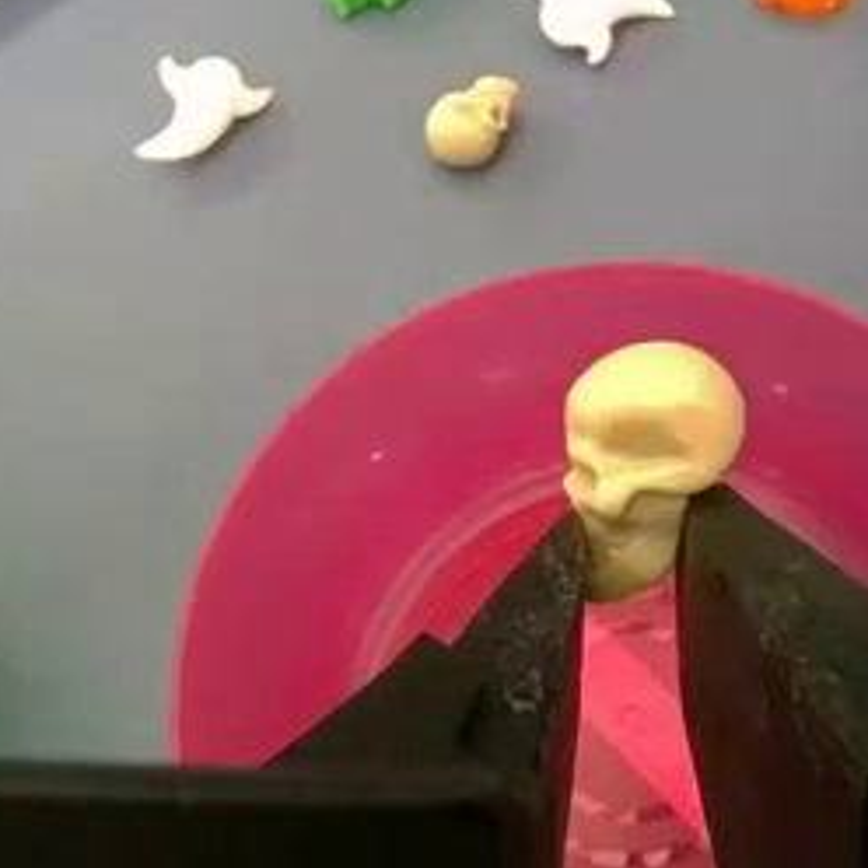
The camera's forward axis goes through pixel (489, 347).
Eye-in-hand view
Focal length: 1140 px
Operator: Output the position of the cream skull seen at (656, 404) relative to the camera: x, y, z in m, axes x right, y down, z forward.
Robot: (0.015, 0.005, 0.099)
